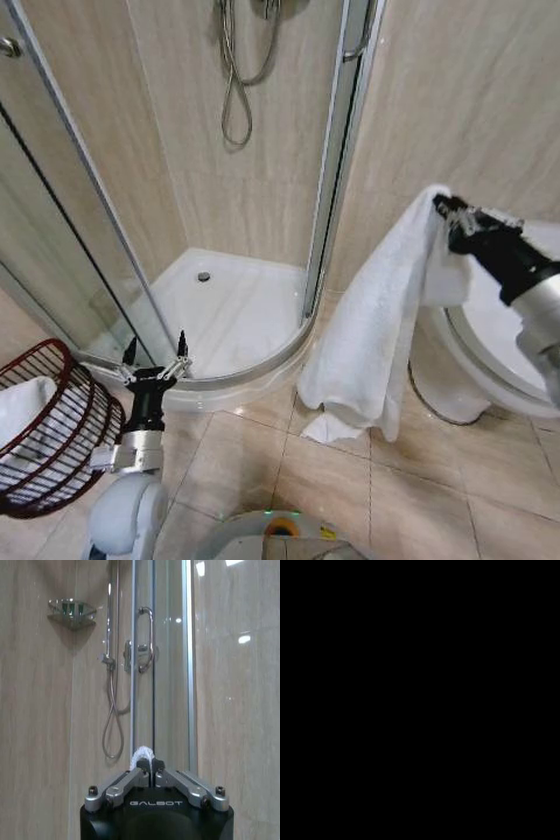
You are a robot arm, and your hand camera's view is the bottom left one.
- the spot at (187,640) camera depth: 38.1 inches
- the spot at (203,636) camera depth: 37.4 inches
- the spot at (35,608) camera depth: 47.1 inches
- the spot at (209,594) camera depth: 37.5 inches
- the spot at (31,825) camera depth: 43.4 inches
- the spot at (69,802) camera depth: 50.4 inches
